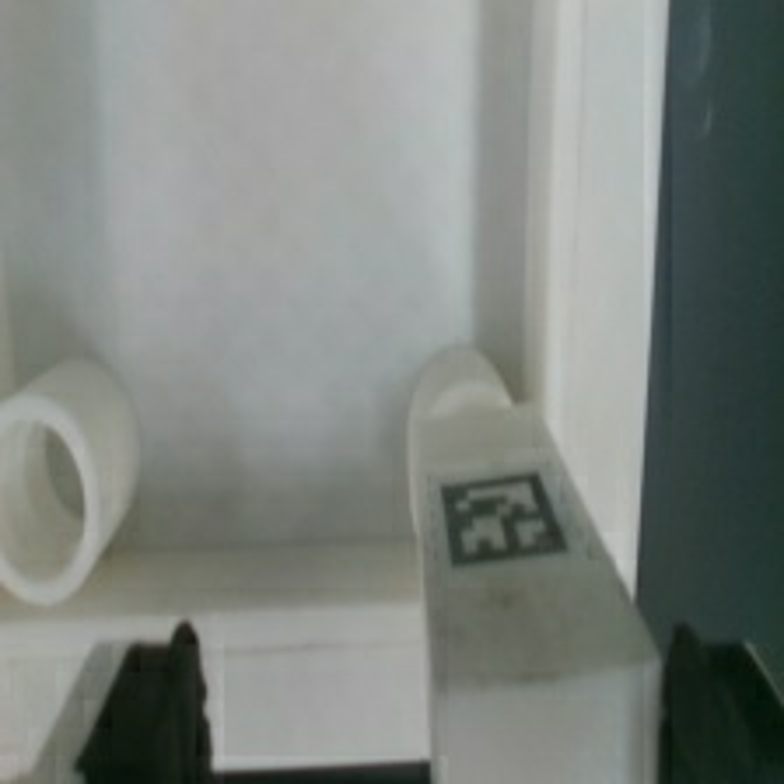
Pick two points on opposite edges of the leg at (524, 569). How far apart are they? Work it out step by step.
True span ~ 3.0 cm
Opposite edges: (421, 578), (606, 562)
Span in pixels = sqrt((606 - 421)**2 + (578 - 562)**2) = 186 px
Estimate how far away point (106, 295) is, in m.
0.162
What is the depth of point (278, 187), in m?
0.160
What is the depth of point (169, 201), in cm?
16.0
